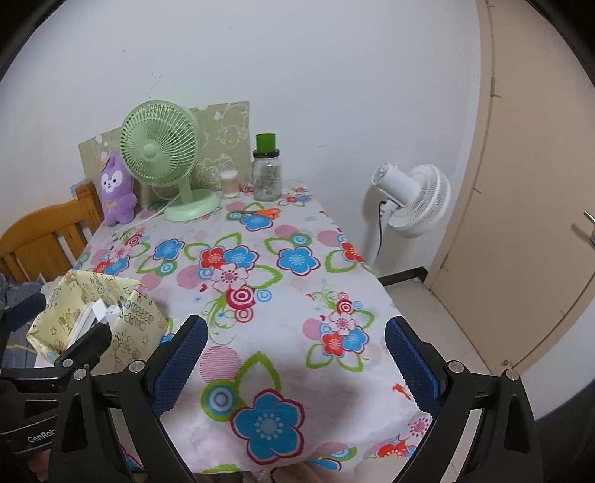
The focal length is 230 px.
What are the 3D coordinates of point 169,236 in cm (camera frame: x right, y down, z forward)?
(-31.3, -4.4, 50.3)

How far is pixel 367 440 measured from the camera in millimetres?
192

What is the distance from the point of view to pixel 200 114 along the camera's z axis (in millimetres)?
551

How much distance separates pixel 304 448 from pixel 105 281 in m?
0.352

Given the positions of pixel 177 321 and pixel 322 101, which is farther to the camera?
pixel 322 101

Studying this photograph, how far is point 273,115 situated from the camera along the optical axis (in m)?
0.619

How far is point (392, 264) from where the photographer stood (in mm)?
1274

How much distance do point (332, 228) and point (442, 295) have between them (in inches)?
45.48

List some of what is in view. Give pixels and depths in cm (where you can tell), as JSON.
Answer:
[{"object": "white fan", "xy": [413, 201], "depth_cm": 70.5}, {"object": "door", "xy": [539, 186]}, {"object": "box", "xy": [138, 323], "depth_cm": 23.4}]

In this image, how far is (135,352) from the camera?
0.721 ft

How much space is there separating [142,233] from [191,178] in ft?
0.824

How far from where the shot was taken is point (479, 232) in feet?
2.963

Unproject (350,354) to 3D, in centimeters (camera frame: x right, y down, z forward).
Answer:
(7.6, 13.8, 28.9)

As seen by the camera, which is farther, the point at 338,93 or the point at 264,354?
the point at 338,93

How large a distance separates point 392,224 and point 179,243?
69.2 centimetres

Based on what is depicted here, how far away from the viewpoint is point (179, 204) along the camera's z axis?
59.0 centimetres

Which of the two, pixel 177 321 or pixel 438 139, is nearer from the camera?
pixel 177 321

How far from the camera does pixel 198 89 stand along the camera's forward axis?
49.9 cm
